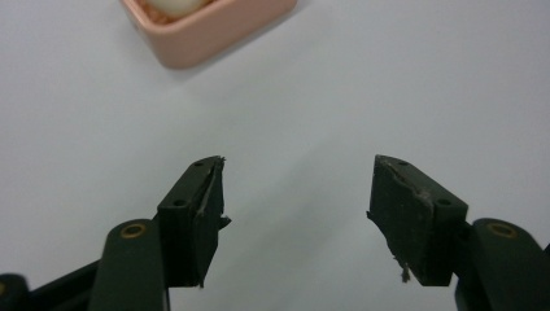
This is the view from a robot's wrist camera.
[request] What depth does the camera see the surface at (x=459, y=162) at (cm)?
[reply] approximately 16.0cm
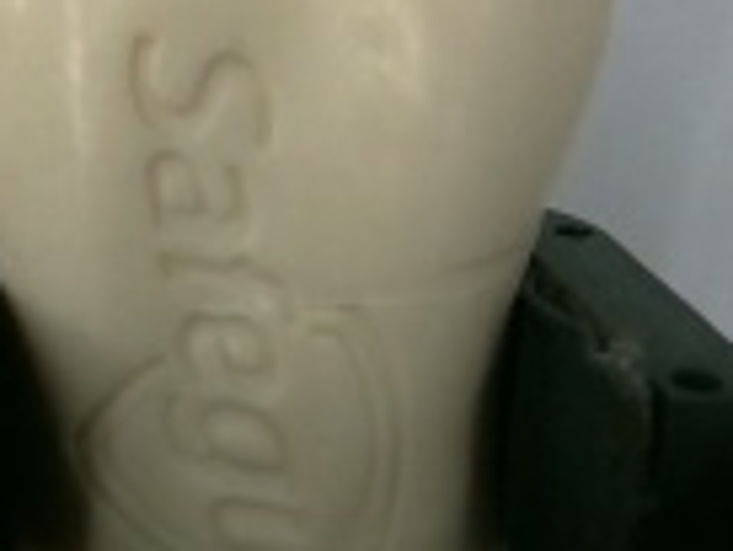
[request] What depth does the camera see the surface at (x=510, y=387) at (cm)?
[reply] approximately 9.4cm
